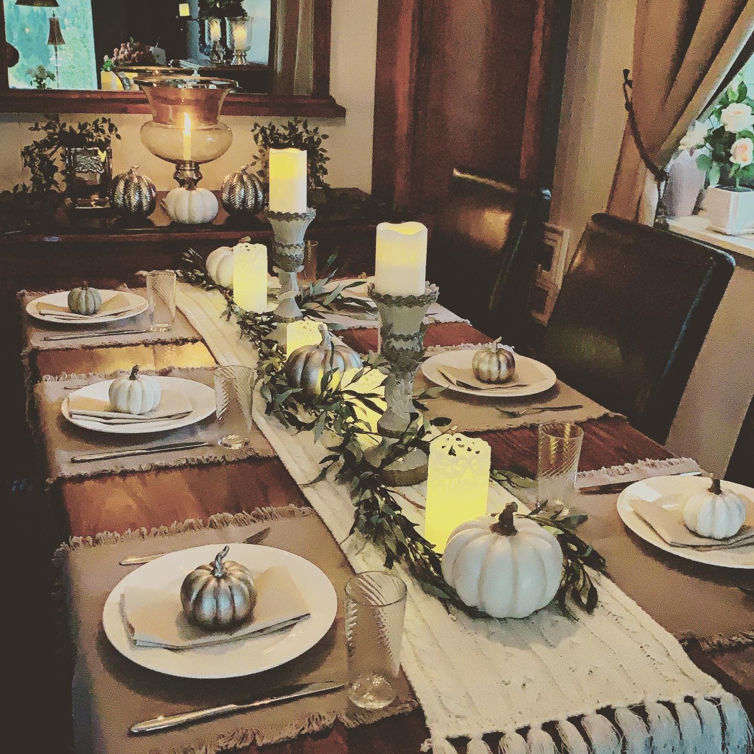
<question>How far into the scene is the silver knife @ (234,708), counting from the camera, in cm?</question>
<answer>~152.2 cm</answer>
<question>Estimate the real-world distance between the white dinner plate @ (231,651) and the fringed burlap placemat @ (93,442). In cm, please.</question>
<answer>~65.0 cm</answer>
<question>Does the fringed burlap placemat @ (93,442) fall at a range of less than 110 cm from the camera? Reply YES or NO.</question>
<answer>NO</answer>
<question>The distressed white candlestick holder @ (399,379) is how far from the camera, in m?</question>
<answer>~2.049 m</answer>
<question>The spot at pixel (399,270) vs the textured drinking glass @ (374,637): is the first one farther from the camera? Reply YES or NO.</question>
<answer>YES</answer>
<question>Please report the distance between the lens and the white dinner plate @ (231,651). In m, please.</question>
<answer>~1.593 m</answer>
